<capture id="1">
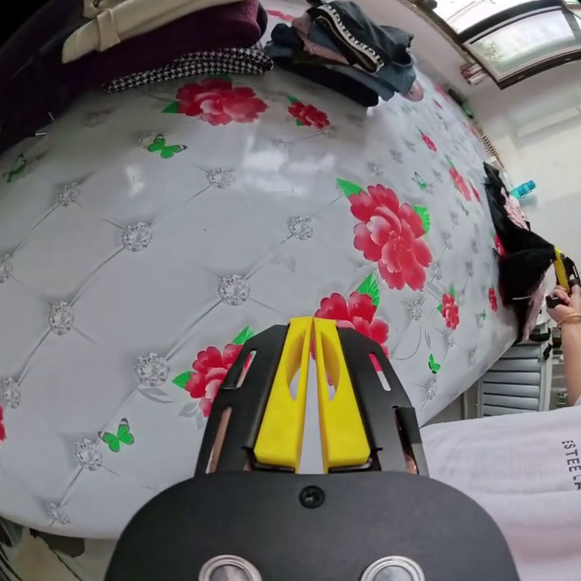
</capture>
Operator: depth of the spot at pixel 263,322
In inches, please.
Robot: Around 10.2 inches.
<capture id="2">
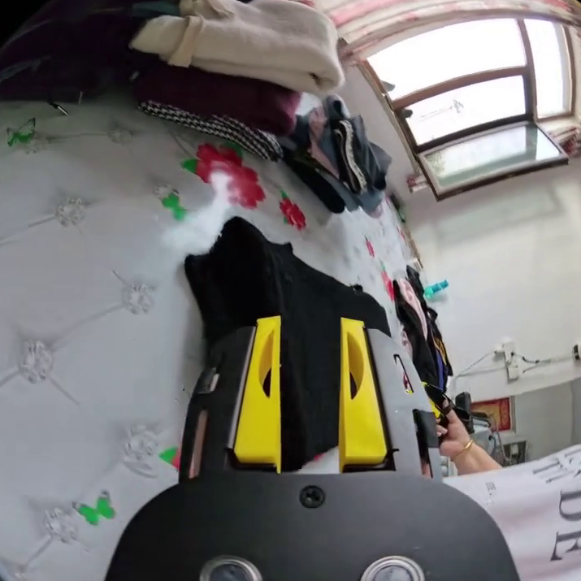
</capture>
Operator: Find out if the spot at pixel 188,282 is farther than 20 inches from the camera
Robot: no
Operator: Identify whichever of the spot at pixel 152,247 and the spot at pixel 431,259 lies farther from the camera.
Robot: That's the spot at pixel 431,259.
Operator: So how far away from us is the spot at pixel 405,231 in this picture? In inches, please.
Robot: Approximately 79.3 inches.
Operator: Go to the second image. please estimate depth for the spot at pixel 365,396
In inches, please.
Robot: Close to 2.9 inches.
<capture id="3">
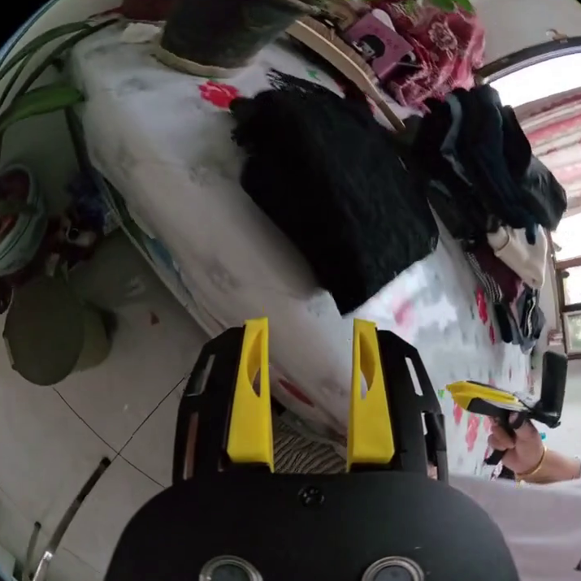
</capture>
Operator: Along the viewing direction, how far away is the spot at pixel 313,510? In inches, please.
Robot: It's 1.4 inches away.
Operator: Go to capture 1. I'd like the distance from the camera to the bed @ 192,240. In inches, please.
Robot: 9.8 inches.
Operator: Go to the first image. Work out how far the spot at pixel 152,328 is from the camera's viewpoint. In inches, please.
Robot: Approximately 8.4 inches.
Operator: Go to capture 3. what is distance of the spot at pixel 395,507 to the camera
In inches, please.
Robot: About 1.3 inches from the camera.
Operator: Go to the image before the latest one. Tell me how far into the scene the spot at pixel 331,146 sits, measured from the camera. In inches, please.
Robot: I'd estimate 17.5 inches.
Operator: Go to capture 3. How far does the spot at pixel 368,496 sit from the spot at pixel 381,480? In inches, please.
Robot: I get 0.2 inches.
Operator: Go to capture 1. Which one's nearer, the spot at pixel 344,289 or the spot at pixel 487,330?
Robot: The spot at pixel 344,289.
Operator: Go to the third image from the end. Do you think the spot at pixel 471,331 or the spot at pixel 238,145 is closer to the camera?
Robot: The spot at pixel 238,145, I think.
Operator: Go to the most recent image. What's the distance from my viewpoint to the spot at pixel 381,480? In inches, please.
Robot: About 1.6 inches from the camera.
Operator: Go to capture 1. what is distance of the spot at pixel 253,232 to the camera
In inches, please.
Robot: That's 11.0 inches.
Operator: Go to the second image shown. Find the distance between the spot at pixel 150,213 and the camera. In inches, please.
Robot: Approximately 9.9 inches.
